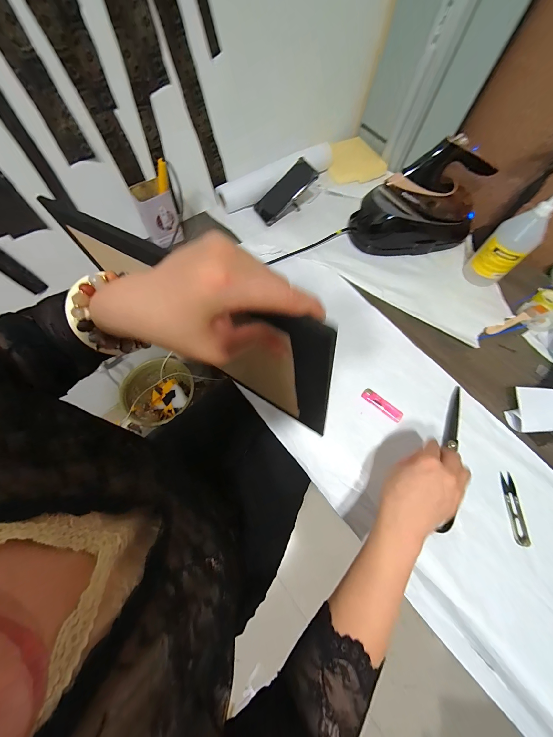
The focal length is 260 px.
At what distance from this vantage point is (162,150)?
0.547 metres

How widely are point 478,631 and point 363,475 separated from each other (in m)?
0.239

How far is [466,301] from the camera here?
590 millimetres

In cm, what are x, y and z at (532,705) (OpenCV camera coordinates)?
(33.3, 43.7, 33.7)

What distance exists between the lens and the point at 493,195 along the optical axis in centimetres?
64.6

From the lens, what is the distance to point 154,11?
1.300 ft

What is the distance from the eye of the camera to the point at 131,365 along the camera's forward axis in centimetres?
94.6

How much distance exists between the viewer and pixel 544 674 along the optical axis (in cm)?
34.1

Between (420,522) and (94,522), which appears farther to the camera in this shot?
(420,522)

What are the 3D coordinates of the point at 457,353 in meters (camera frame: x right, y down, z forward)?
(0.373, -0.030, 0.536)

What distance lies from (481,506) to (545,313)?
44.6 centimetres

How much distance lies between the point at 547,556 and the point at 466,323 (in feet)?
1.360

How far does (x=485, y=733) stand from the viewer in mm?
797

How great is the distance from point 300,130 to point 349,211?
40.8cm

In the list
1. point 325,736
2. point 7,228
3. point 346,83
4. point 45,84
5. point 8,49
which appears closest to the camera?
point 325,736

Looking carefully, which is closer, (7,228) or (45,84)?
(45,84)

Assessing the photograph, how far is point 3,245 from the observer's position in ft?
1.612

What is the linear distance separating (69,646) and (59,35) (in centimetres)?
70.8

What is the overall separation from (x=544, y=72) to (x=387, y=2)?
408 millimetres

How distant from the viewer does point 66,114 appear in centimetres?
42.4

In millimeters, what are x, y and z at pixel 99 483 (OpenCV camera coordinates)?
(-158, 102, 231)

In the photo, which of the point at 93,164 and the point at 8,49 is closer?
the point at 8,49

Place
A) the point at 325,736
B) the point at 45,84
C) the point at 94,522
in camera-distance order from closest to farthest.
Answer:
1. the point at 94,522
2. the point at 325,736
3. the point at 45,84
